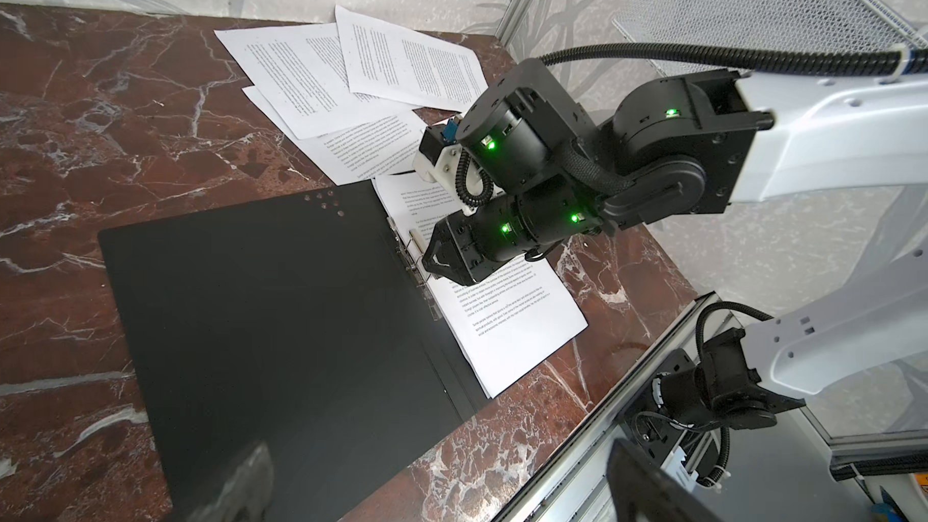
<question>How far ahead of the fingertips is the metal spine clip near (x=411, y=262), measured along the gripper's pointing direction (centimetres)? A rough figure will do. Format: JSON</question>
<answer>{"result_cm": 32}</answer>
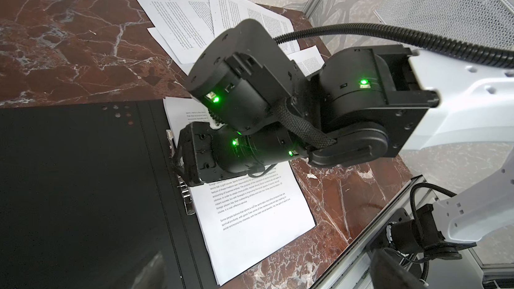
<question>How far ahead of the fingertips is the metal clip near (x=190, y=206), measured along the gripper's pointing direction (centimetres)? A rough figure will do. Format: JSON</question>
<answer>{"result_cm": 19}</answer>
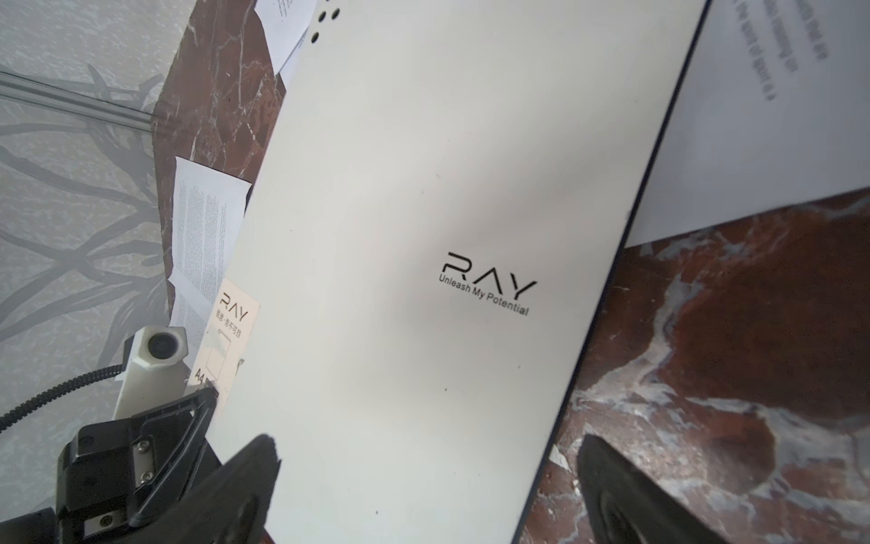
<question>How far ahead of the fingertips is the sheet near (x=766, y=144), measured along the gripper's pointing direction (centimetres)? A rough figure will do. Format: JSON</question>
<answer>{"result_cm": 5}</answer>
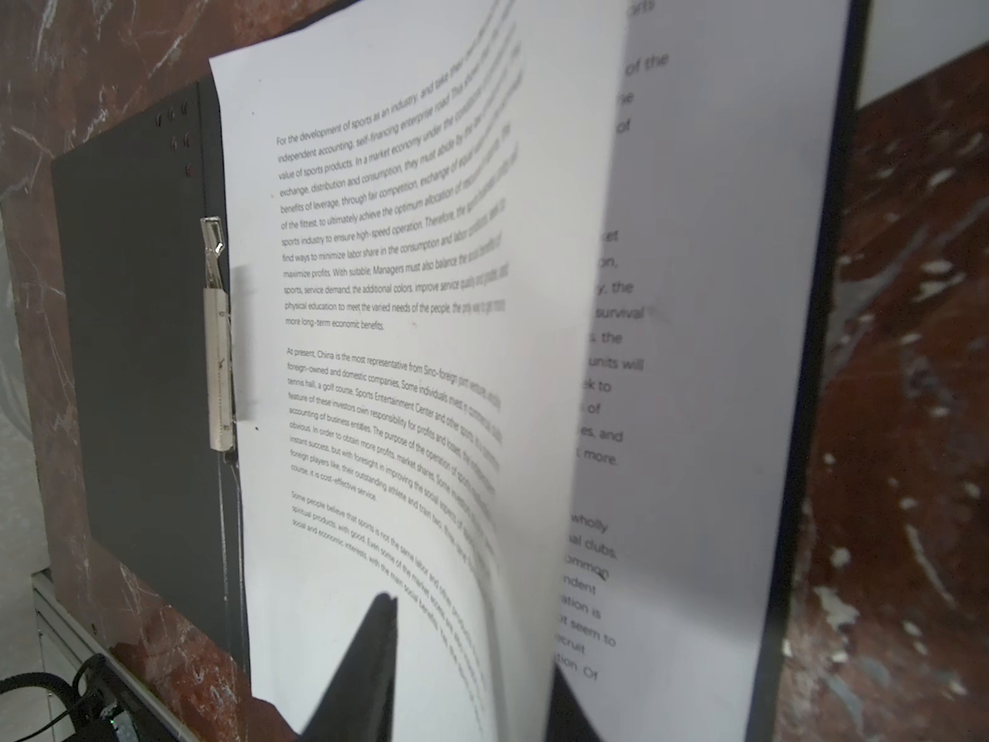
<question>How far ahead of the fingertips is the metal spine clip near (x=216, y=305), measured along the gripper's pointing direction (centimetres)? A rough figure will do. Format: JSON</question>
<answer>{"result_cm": 14}</answer>
